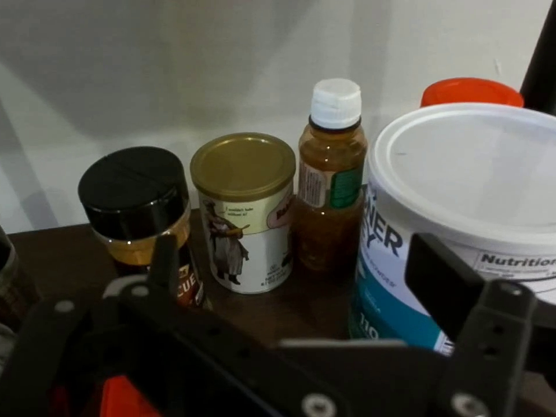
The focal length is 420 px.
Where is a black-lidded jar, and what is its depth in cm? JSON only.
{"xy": [136, 194], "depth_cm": 20.9}
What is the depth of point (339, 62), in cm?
44.0
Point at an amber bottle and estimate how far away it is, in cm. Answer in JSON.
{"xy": [330, 185], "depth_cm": 27.8}
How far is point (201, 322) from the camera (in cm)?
9.4
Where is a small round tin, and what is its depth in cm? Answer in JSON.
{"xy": [245, 215], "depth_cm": 26.9}
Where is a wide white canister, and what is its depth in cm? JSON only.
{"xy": [480, 191], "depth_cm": 18.0}
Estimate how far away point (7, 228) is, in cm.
55.3
